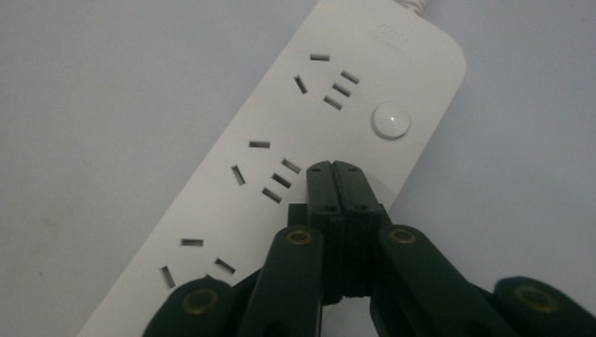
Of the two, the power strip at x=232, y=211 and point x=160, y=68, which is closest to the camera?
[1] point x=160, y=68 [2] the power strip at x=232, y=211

2

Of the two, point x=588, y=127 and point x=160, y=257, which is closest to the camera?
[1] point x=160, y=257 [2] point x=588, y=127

1

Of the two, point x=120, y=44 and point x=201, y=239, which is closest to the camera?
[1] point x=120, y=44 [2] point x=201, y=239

2

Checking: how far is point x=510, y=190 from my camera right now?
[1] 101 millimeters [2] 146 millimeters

2

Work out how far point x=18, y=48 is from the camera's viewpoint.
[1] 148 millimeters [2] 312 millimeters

1

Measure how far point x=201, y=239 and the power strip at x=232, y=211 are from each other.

14 millimeters

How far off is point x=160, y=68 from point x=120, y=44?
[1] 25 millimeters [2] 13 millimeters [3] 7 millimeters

1

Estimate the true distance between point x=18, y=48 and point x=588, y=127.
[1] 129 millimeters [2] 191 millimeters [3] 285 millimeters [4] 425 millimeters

3

